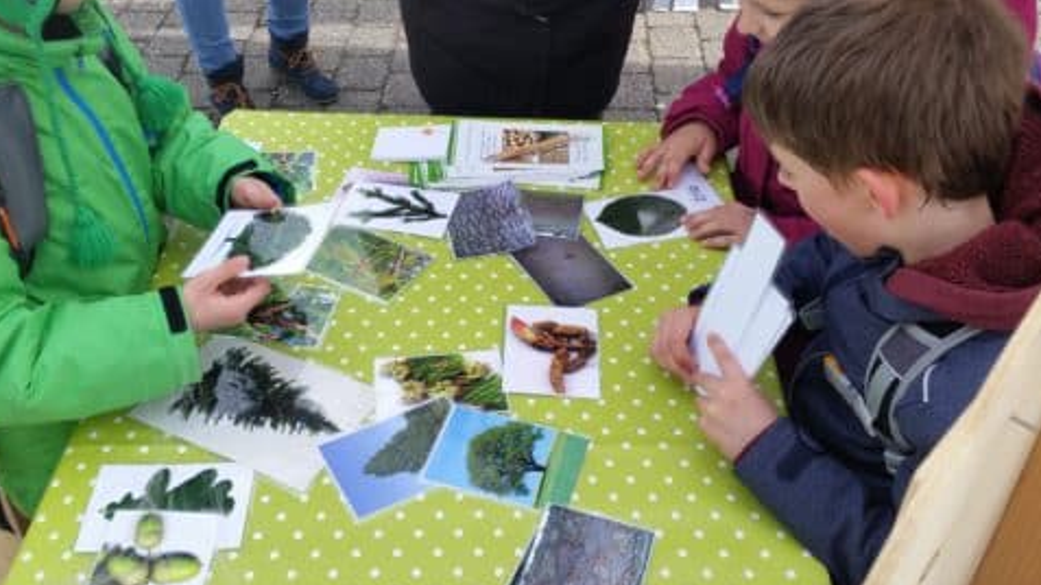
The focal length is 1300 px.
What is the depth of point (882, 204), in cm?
103.4
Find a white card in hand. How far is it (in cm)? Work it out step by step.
Pixel: (745, 302)
Edge pixels: (716, 372), (769, 223)
Span in the image = sqrt((769 - 716)**2 + (372 - 223)**2) = 158 px
Physical span ~ 13.2 cm
Distance from the camera = focal length * physical span / span in the image = 1300 * 13.2 / 158 = 108.6 cm
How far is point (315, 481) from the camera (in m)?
1.05
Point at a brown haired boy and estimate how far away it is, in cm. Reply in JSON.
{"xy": [902, 245], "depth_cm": 106.1}
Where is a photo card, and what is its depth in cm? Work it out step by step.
Pixel: (262, 409)
Edge pixels: (136, 407), (365, 418)
Span in the image = sqrt((365 - 136)**2 + (418 - 407)**2) = 229 px
Physical span ~ 19.8 cm
Distance from the camera = focal length * physical span / span in the image = 1300 * 19.8 / 229 = 112.4 cm
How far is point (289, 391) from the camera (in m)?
1.14
